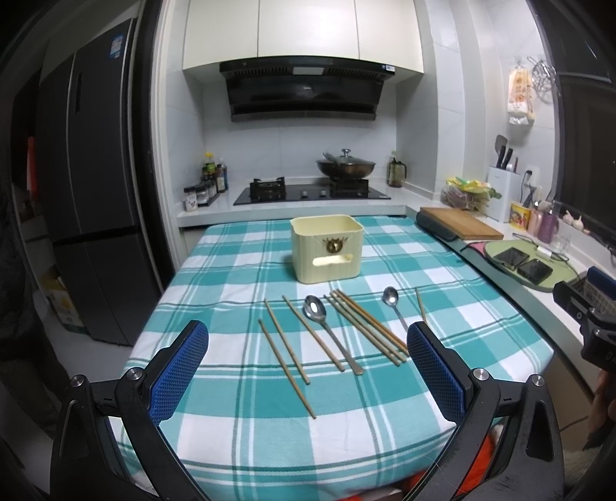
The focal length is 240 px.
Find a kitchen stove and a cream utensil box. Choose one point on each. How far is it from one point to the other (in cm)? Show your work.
Kitchen stove: at (277, 190), depth ≈ 115.3 cm
Cream utensil box: at (326, 244), depth ≈ 52.0 cm
Gap across the image ≈ 35.4 cm
Depth gap = 115.3 − 52.0 = 63.3 cm
Distance = √(gap across the image² + depth gap²) = √(35.4² + 63.3²) = 72.5 cm
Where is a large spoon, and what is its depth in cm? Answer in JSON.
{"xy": [313, 308], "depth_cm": 45.1}
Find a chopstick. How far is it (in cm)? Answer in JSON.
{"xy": [261, 324], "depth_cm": 43.3}
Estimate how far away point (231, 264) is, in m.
0.65
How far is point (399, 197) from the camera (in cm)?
113.1
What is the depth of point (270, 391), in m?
0.30
